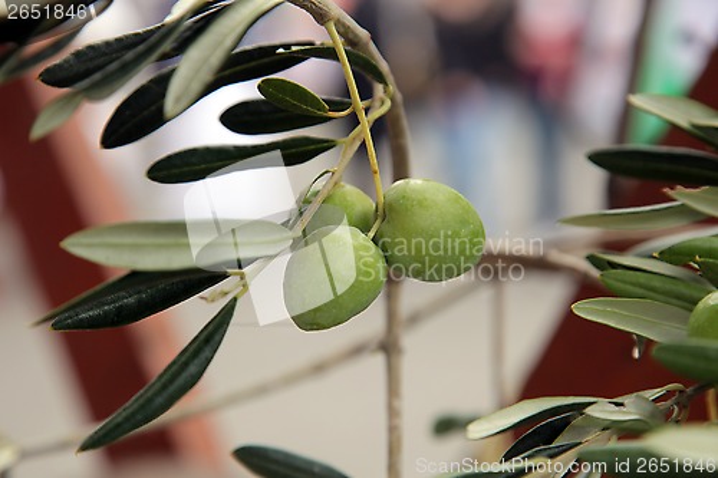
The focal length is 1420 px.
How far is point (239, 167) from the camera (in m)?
0.33
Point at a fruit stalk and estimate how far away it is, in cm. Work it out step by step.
Position in the image: (362, 121)
Edges: (330, 20), (379, 224)
Size in the image = sqrt((379 - 330)^2 + (224 - 20)^2) = 210 px
Physical size: about 4.7 cm
Depth = focal length * physical size / size in the image = 1420 * 4.7 / 210 = 31.8 cm
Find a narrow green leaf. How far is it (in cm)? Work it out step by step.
Position in the image: (178, 244)
Edges: (63, 247), (290, 239)
Size in the image = sqrt((290 - 63)^2 + (247 - 239)^2) = 227 px
Physical size: about 4.7 cm
Depth = focal length * physical size / size in the image = 1420 * 4.7 / 227 = 29.4 cm
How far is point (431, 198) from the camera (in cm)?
32.6
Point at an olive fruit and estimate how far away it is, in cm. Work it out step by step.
Position in the image: (332, 277)
Edges: (292, 319), (368, 239)
Size in the image = sqrt((368 - 292)^2 + (319 - 239)^2) = 110 px
Physical size: about 2.4 cm
Depth = focal length * physical size / size in the image = 1420 * 2.4 / 110 = 31.0 cm
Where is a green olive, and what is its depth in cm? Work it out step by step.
Position in the image: (430, 231)
Edges: (385, 200), (476, 263)
Size in the image = sqrt((476 - 385)^2 + (263 - 200)^2) = 111 px
Physical size: about 2.5 cm
Depth = focal length * physical size / size in the image = 1420 * 2.5 / 111 = 32.0 cm
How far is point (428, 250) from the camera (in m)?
0.33
